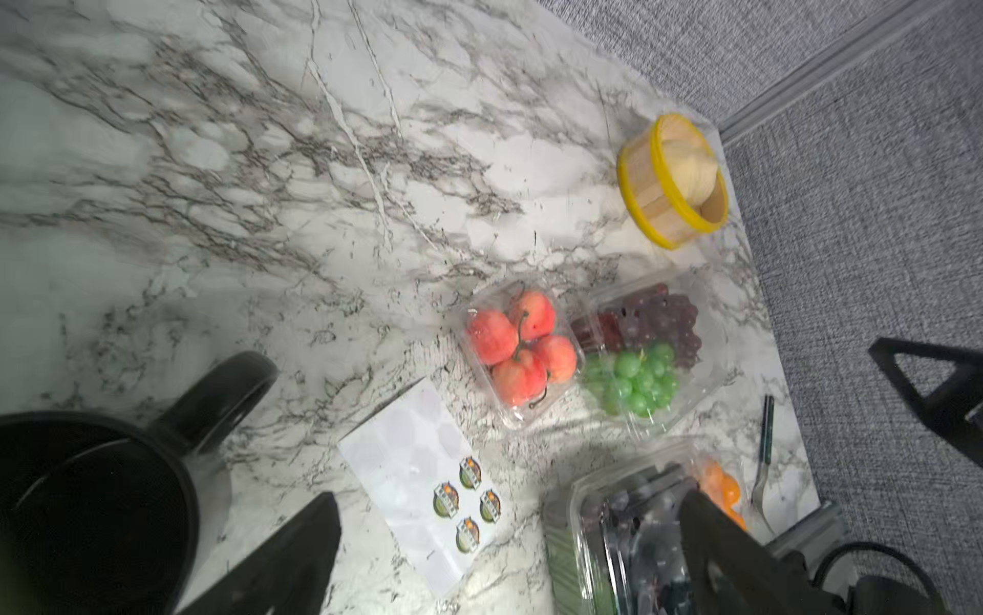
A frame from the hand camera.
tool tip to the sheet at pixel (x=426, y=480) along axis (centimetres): 10.1
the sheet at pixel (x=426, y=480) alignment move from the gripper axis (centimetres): left: 5.3 and down: 11.6
